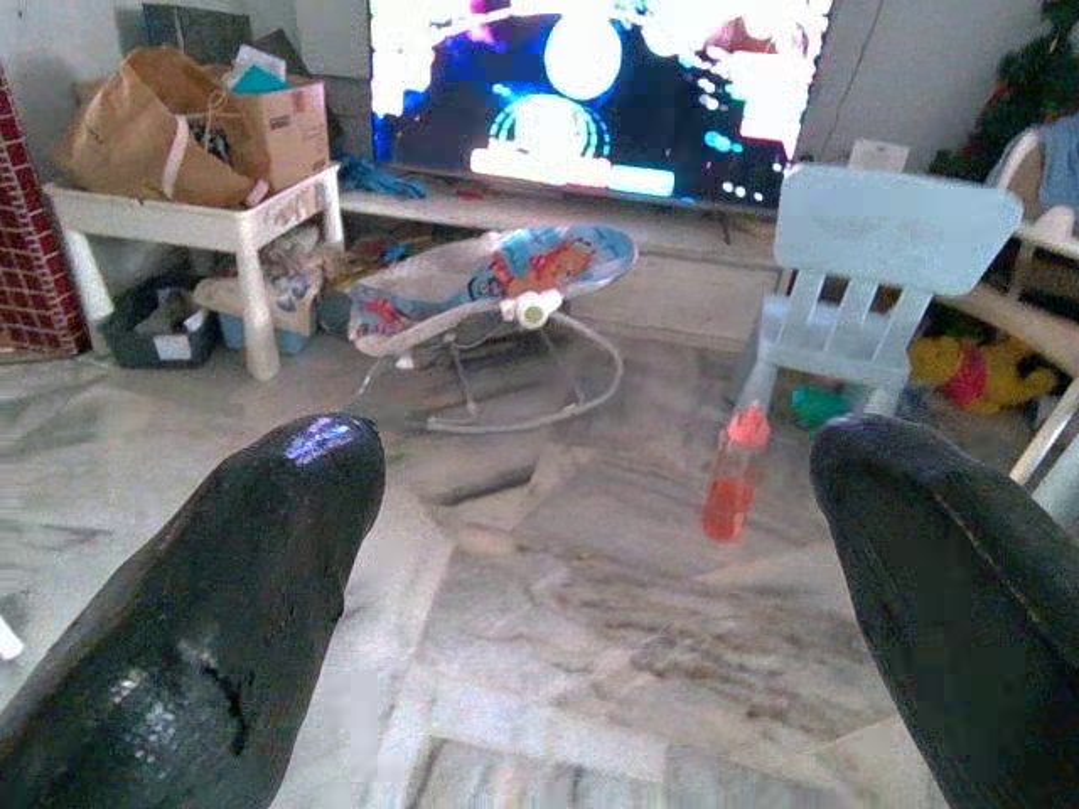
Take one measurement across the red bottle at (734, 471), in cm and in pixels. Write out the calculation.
True size: about 8.1 cm
Opposite edges: (713, 466), (759, 477)
Size in the image = sqrt((759 - 713)^2 + (477 - 466)^2) = 47 px
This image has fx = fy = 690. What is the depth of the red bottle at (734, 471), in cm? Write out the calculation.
Distance = focal length * true size / size in the image = 690 * 8.1 / 47 = 118.9 cm
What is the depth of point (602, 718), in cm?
93.7
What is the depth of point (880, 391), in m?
1.32
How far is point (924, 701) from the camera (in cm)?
7.6
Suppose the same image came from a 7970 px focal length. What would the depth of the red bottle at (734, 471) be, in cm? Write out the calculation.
Distance = focal length * true size / size in the image = 7970 * 8.1 / 47 = 1373.6 cm
